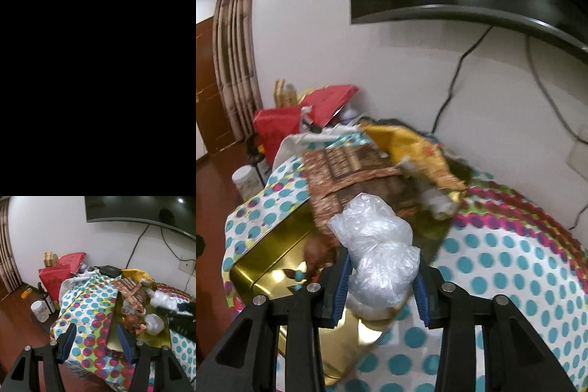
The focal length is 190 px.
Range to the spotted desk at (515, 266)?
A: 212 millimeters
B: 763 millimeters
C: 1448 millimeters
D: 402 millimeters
A: 212 millimeters
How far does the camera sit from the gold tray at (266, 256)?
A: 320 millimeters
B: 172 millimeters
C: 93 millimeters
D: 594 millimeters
B: 172 millimeters
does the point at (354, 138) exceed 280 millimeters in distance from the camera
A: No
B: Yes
B: Yes
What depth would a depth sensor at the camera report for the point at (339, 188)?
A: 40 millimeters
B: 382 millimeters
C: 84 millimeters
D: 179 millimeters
D: 179 millimeters
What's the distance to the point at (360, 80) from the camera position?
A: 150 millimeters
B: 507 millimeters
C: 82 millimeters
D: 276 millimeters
B: 507 millimeters
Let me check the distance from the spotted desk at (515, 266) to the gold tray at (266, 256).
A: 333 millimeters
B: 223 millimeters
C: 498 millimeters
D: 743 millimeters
A: 333 millimeters
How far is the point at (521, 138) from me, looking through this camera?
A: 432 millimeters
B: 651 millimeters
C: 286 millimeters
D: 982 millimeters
C: 286 millimeters
